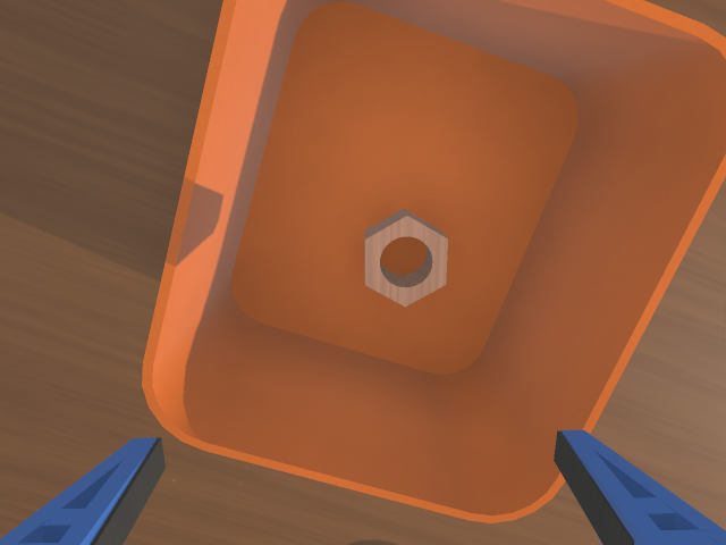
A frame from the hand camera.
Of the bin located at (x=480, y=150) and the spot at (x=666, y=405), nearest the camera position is the bin located at (x=480, y=150).
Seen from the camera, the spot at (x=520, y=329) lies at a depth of 15.3 cm.
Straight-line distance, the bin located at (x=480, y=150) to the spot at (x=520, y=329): 5.8 cm.
